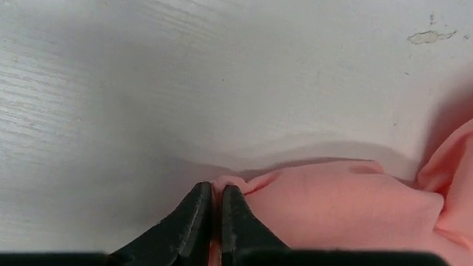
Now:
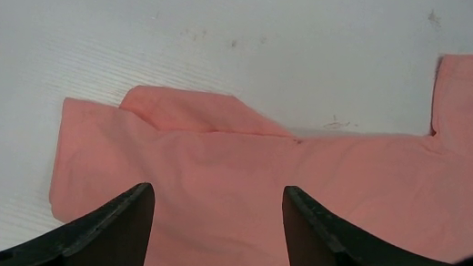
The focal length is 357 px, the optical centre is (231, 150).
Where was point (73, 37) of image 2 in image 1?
out of view
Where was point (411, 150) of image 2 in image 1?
out of view
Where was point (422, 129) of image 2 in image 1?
out of view
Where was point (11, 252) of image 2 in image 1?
on the gripper
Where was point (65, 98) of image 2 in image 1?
out of view
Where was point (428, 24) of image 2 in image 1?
out of view
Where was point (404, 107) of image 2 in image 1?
out of view
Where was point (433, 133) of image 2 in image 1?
out of view
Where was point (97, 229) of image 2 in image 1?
on the gripper
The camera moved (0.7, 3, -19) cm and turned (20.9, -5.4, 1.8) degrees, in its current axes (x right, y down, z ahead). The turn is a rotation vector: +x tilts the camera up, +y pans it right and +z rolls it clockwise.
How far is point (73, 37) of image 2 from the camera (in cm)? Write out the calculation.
Same point in image 1: out of view, so can't triangulate
Depth by eye ≈ 30.8 cm
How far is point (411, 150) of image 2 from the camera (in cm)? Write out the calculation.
Same point in image 1: out of view, so can't triangulate
Depth by eye ≈ 37.7 cm
